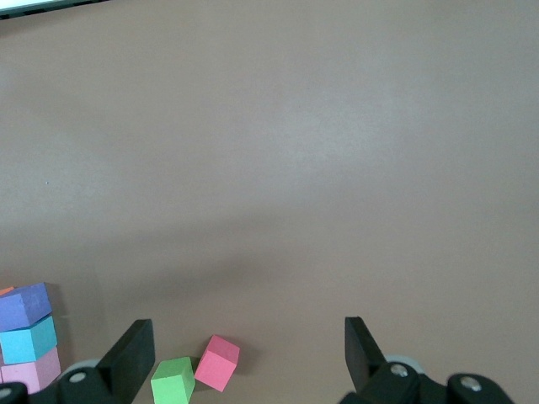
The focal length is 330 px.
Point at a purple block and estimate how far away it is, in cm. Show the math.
Location: (23, 306)
Opposite edges: (18, 288), (27, 326)
Apparent span = √((27 − 18)² + (326 − 288)²) = 39 px
Actual span ≈ 7.0 cm
Distance = focal length × actual span / apparent span = 330 × 7.0 / 39 = 59.2 cm
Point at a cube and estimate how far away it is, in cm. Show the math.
Location: (217, 364)
Opposite edges: (202, 355), (233, 371)
Apparent span = √((233 − 202)² + (371 − 355)²) = 35 px
Actual span ≈ 6.2 cm
Distance = focal length × actual span / apparent span = 330 × 6.2 / 35 = 58.5 cm
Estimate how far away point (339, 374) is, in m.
0.641
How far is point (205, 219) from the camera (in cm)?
61.8
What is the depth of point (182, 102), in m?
0.599
